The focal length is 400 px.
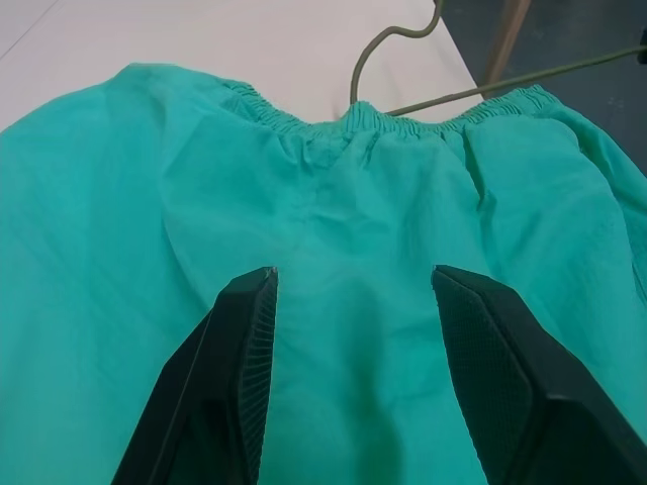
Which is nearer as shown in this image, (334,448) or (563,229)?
(334,448)

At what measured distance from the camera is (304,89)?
11.93 inches

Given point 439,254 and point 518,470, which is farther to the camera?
point 439,254

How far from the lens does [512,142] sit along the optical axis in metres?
0.207

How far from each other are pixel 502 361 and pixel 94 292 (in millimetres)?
162

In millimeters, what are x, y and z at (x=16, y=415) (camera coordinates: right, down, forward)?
(-108, 60, 140)

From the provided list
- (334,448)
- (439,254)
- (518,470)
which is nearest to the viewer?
(518,470)

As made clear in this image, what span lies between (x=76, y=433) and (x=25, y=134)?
0.169 metres

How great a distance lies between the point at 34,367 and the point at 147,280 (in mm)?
50

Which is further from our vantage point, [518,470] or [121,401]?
[121,401]

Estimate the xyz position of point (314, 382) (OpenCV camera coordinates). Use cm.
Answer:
(-0.3, 4.7, 13.6)

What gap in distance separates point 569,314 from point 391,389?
86 millimetres

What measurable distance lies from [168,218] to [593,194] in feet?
0.645

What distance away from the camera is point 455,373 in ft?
0.300

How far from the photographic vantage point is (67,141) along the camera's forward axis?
0.214 metres

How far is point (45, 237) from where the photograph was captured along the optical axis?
180 mm

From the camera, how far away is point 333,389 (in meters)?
0.135

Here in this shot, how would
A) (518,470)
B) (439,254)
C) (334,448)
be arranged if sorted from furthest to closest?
(439,254) → (334,448) → (518,470)

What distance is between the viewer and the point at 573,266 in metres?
0.172

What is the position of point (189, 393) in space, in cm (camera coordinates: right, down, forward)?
(-2.1, 2.3, 6.3)

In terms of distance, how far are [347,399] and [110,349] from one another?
95 mm

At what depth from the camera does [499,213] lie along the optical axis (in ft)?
0.620

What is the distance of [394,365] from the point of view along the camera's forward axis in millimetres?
141
